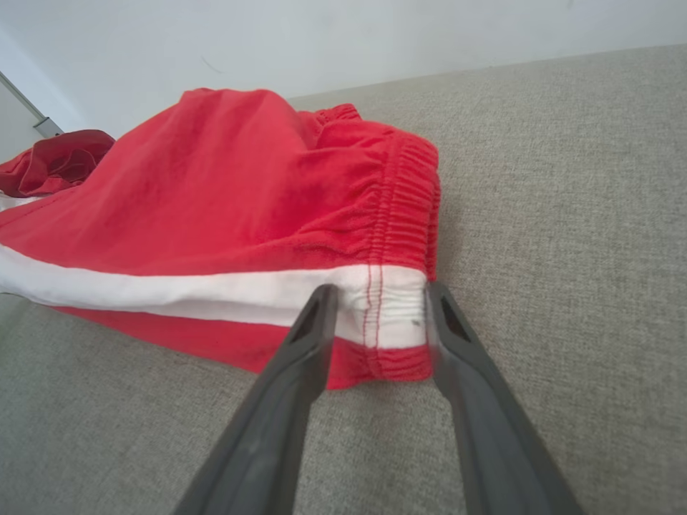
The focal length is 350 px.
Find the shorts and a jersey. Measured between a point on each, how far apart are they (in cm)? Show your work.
Shorts: pixel (222, 185), depth ~ 16.0 cm
Jersey: pixel (28, 169), depth ~ 32.0 cm
Offset in the image plane ~ 28.0 cm
Depth offset = 32.0 - 16.0 = 16.0 cm
Straight-line distance = sqrt(offset in the image plane**2 + depth offset**2) = sqrt(28.0**2 + 16.0**2) = 32.2 cm
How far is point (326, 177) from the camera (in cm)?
13.0
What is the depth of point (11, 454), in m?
0.172
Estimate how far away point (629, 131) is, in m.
0.150
